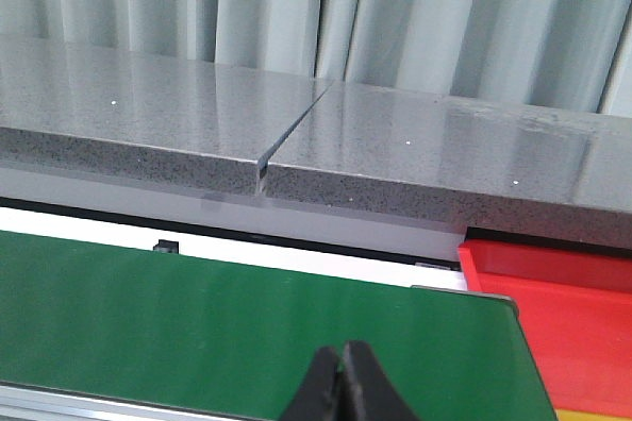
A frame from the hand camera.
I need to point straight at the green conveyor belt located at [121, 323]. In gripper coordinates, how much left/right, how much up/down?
To line the gripper up with the green conveyor belt located at [121, 323] in its own frame, it should move 130 mm to the left and 82 mm down.
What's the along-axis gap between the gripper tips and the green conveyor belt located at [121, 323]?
For the fingertips to be even with the green conveyor belt located at [121, 323], the arm must advance 173 mm.
